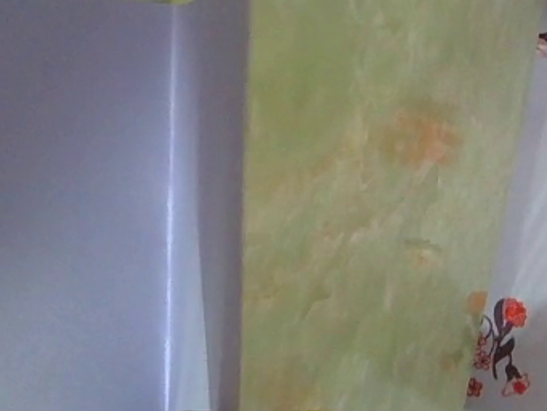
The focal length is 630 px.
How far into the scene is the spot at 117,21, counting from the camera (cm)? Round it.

Approx. 14 centimetres.

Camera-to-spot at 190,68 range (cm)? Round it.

Approx. 16 centimetres.

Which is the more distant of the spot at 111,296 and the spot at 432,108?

The spot at 432,108.

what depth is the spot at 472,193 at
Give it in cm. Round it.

Approx. 50 centimetres.

